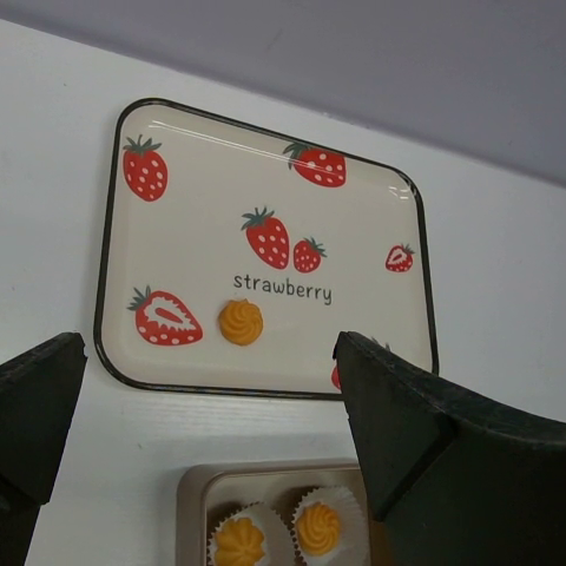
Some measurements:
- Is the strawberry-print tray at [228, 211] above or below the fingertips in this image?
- above
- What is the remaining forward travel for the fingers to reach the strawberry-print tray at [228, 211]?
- 25.4 centimeters
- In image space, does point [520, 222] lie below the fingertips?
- no
